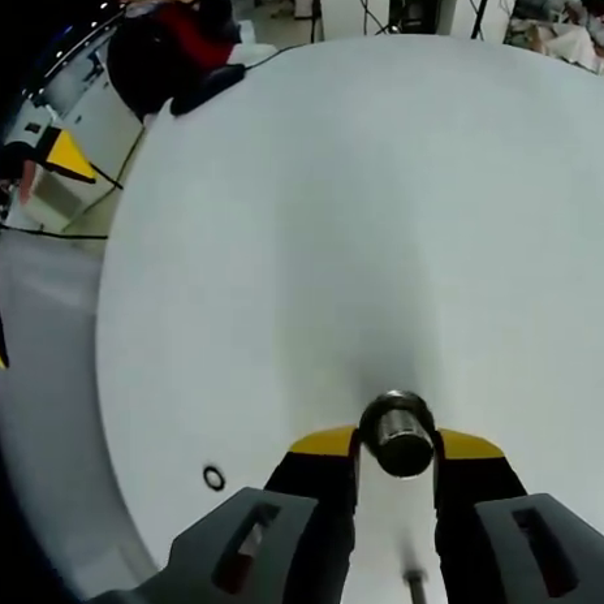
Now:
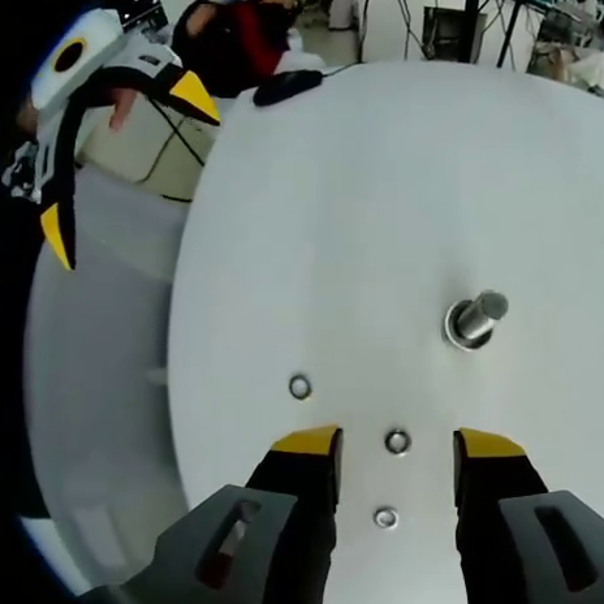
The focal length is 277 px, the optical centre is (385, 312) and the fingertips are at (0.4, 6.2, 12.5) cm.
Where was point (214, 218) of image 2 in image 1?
[137, 241]
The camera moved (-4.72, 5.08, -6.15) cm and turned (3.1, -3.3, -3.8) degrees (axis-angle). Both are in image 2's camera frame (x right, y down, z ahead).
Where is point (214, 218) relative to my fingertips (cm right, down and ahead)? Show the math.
Same point in image 1: (137, 241)
Lens distortion: too large to triangulate
Estimated depth ≈ 23.8 cm
Right of the camera ≈ -18.0 cm
Down from the camera ≈ -9.9 cm
Offset = (right, down, depth) - fingertips = (-18.0, -9.9, 23.8) - (0.4, 6.2, 12.5) = (-18.4, -16.1, 11.3) cm
Would closing now pinch that exact spot? no
